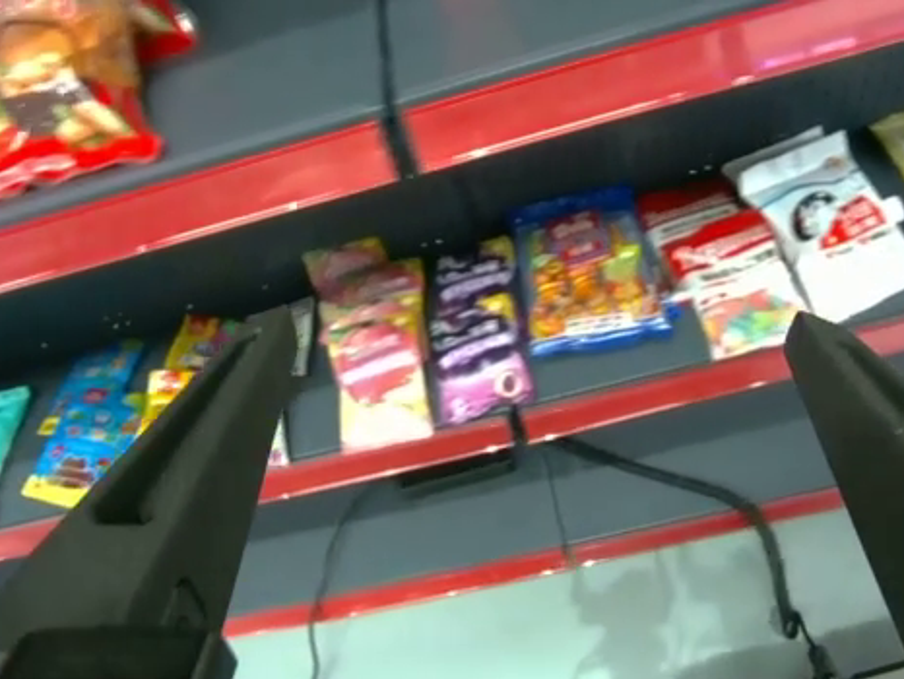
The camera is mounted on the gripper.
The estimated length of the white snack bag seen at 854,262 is 8.2 inches.
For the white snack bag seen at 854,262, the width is 5.0 inches.
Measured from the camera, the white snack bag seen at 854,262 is 28.6 inches away.
